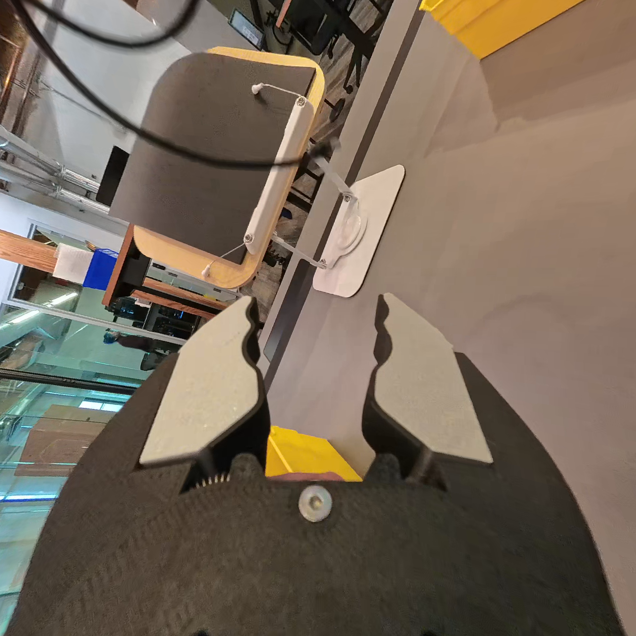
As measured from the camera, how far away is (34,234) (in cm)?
308.3

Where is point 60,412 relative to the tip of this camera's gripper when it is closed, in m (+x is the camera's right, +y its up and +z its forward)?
(-2.878, -1.072, 2.843)

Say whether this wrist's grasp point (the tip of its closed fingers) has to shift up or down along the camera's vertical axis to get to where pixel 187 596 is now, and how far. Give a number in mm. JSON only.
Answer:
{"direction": "down", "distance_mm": 51}

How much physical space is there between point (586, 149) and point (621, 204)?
6.4cm

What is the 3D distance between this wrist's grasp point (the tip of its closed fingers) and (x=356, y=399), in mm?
246

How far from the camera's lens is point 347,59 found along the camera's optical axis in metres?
3.204

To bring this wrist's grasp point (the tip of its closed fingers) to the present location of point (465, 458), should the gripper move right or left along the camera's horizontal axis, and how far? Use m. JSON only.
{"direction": "right", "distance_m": 0.033}

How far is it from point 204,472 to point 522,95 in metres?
0.427

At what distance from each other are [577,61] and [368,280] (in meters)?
0.290

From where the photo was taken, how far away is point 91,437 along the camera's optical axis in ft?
9.544

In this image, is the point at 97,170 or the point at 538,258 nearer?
the point at 538,258

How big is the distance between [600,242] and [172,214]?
49.3 centimetres

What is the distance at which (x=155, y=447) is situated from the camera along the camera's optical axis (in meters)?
0.062

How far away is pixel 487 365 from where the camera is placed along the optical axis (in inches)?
9.10

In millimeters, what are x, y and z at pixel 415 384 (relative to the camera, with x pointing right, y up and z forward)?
(28, -19, 78)

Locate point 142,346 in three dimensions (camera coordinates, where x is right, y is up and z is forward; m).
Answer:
(-2.979, -0.482, 4.540)

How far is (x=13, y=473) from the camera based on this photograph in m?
4.330

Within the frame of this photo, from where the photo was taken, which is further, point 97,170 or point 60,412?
point 97,170

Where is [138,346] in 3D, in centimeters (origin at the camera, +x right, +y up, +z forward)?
(-303.0, -48.4, 450.7)

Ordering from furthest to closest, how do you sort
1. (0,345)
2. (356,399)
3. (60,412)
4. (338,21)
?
(0,345)
(60,412)
(338,21)
(356,399)

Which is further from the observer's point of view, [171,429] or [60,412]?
[60,412]

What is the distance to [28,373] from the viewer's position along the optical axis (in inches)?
53.85

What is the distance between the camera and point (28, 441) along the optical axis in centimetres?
270.3

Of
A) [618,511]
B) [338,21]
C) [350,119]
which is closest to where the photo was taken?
[618,511]

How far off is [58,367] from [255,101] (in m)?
5.767

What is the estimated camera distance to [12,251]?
6.579 ft

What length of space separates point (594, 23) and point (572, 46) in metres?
0.018
